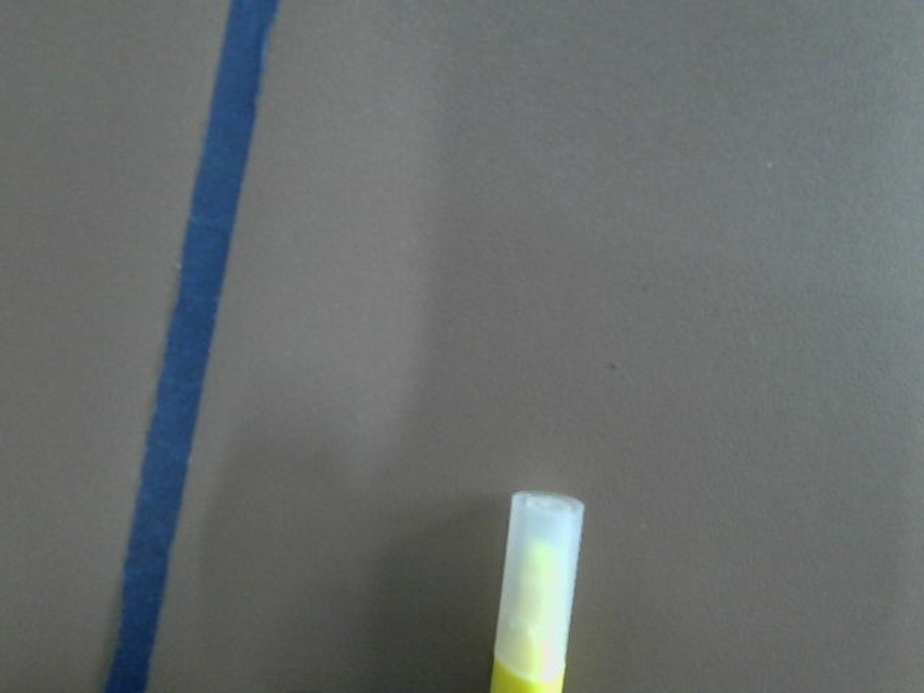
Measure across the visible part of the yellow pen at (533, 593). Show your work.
Physical size ≈ 1.5 cm
Edges: (501, 590), (572, 598)
Apparent size = √((572 − 501)² + (598 − 590)²) = 71 px
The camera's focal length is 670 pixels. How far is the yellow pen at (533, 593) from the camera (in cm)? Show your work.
Depth = focal length × physical size ÷ apparent size = 670 × 1.5 ÷ 71 = 14.2 cm
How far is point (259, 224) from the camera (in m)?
0.147
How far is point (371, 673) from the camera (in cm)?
15.3
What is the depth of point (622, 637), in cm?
15.4
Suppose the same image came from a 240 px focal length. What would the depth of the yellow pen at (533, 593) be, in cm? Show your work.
Depth = focal length × physical size ÷ apparent size = 240 × 1.5 ÷ 71 = 5.1 cm
